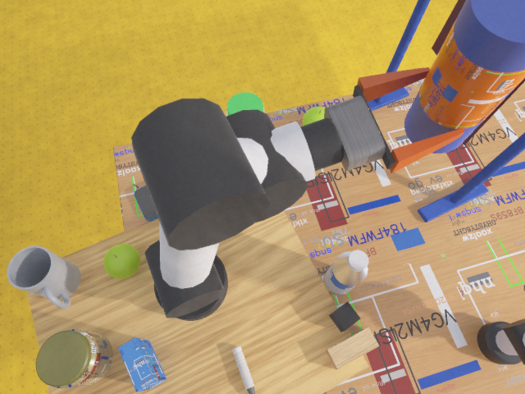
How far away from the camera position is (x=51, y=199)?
1649 millimetres

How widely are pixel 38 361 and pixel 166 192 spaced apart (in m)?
0.420

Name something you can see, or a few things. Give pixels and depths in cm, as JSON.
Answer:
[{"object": "cube", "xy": [344, 317], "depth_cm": 63.2}, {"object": "box", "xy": [142, 364], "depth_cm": 55.0}]

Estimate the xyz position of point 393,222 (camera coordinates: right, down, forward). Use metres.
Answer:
(0.268, 0.051, 0.747)

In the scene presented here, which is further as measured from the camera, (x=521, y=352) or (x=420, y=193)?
(x=420, y=193)

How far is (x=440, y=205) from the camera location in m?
0.750

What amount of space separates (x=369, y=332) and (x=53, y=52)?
2185mm

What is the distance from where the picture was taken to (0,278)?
150.0 centimetres

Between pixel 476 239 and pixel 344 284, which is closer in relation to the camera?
pixel 344 284

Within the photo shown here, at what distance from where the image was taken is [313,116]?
2.566 feet

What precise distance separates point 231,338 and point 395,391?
29.3 cm

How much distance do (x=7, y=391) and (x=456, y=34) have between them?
1.719 metres

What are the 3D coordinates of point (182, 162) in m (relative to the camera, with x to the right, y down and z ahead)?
(-0.067, -0.028, 0.304)

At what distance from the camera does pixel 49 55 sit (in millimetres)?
2009

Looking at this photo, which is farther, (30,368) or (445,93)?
(30,368)

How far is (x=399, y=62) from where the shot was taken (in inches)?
29.21

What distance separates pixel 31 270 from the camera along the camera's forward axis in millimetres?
647

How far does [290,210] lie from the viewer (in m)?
0.754
